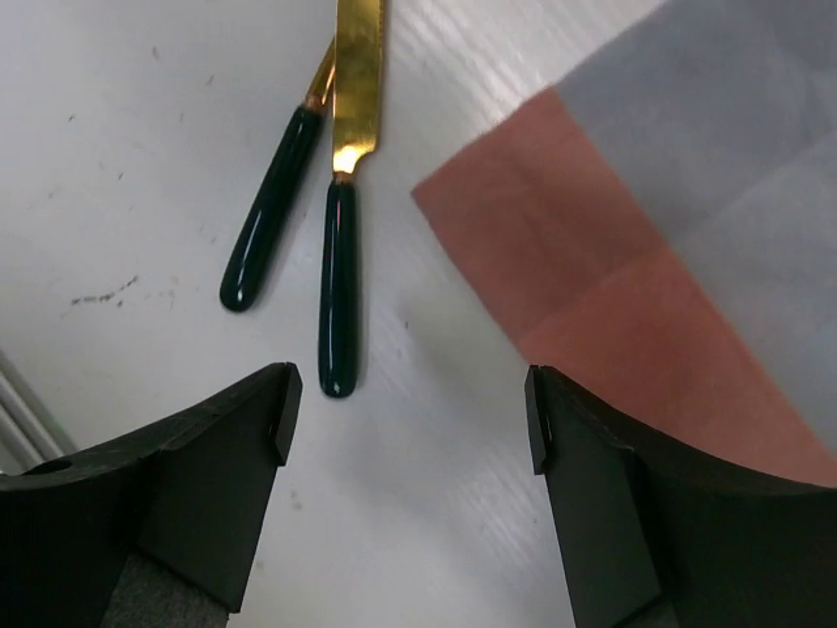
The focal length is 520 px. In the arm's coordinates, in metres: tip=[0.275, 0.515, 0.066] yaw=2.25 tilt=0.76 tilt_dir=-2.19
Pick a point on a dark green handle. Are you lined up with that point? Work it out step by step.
Dark green handle: at (249, 267)
Spot straight below the gripper: (444, 345)
Error right in the image ≈ -0.075 m
Error up in the image ≈ 0.028 m
Image right, in the arm's axes = (cos(yaw), sin(yaw)) = (cos(2.25), sin(2.25)) = (-0.628, 0.778)
Image up, in the arm's axes = (-sin(yaw), cos(yaw)) = (-0.778, -0.628)
Move = error right × image right + error up × image up = -0.075 × (-0.628, 0.778) + 0.028 × (-0.778, -0.628) = (0.025, -0.076) m
Target = tip + move = (0.275, 0.515) + (0.025, -0.076) = (0.300, 0.439) m
Distance to move = √(0.025² + (-0.076)²) = 0.080 m
Lined up (within 0.02 m)? 0.080 ≥ 0.02, so no
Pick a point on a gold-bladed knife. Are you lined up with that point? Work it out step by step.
Gold-bladed knife: at (358, 38)
Spot straight below the gripper: (444, 345)
Error right in the image ≈ -0.028 m
Error up in the image ≈ 0.106 m
Image right, in the arm's axes = (cos(yaw), sin(yaw)) = (cos(2.25), sin(2.25)) = (-0.628, 0.778)
Image up, in the arm's axes = (-sin(yaw), cos(yaw)) = (-0.778, -0.628)
Move = error right × image right + error up × image up = -0.028 × (-0.628, 0.778) + 0.106 × (-0.778, -0.628) = (-0.065, -0.088) m
Target = tip + move = (0.275, 0.515) + (-0.065, -0.088) = (0.210, 0.427) m
Distance to move = √((-0.065)² + (-0.088)²) = 0.109 m
Lined up (within 0.02 m)? 0.109 ≥ 0.02, so no
